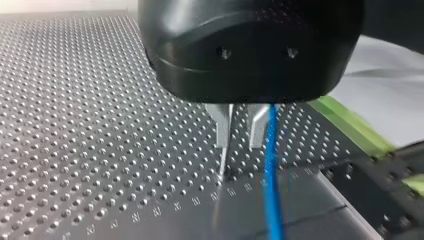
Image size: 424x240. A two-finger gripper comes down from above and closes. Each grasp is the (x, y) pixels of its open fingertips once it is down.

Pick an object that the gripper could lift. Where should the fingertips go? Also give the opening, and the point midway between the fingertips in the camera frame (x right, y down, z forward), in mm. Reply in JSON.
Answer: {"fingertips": [[252, 173], [290, 177]], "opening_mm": 43, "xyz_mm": [63, 52, 343]}

